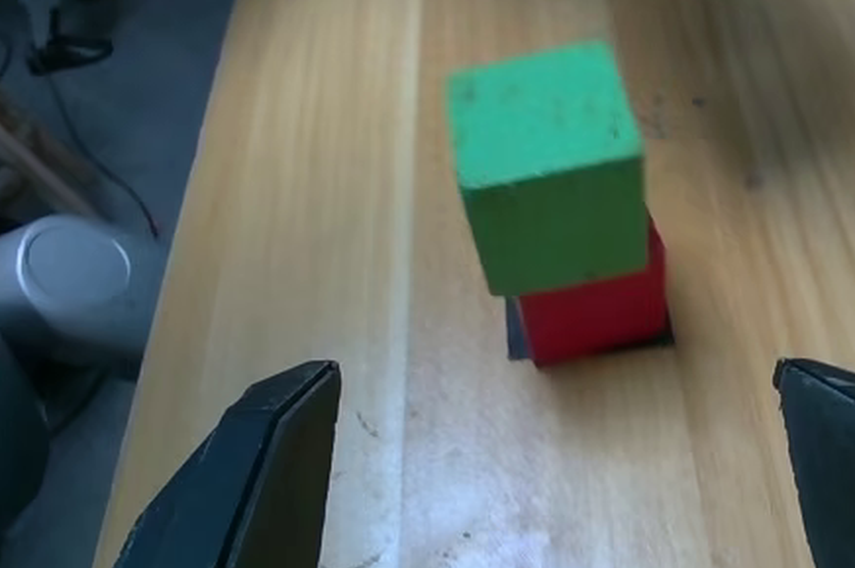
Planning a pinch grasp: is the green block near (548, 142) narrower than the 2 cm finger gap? No
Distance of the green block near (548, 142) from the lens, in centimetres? 17.1 cm
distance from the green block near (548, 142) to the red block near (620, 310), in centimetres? 6.1 cm
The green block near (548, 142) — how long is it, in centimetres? 5.6 cm
